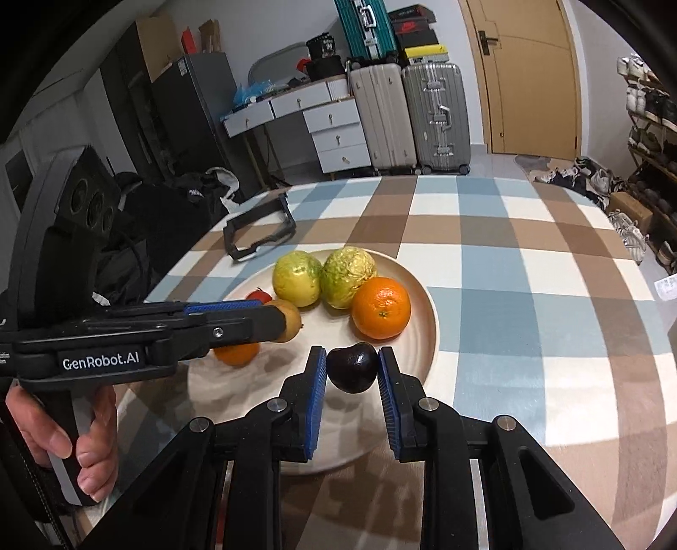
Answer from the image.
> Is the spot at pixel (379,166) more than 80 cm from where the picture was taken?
yes
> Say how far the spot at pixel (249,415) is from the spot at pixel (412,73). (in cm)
about 165.2 cm
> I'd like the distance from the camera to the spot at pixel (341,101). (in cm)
about 126.6 cm
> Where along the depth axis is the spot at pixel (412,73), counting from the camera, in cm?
about 104.4 cm
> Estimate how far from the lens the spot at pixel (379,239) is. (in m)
about 0.292 m
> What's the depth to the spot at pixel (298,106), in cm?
about 132.0 cm
